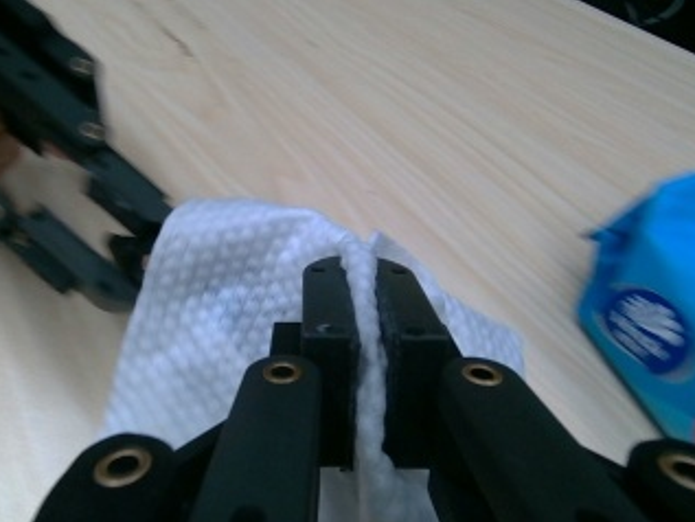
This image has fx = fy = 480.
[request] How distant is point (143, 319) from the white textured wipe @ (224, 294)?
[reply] ~2.6 centimeters.
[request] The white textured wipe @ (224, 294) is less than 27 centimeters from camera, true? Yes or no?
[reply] Yes.
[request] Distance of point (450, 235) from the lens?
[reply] ~23.2 centimeters.
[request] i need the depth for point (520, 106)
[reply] ~31.4 centimeters.
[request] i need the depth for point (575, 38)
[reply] ~38.8 centimeters.
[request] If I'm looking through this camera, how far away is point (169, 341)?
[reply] ~12.6 centimeters.
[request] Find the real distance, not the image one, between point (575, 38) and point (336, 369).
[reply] ~40.9 centimeters.
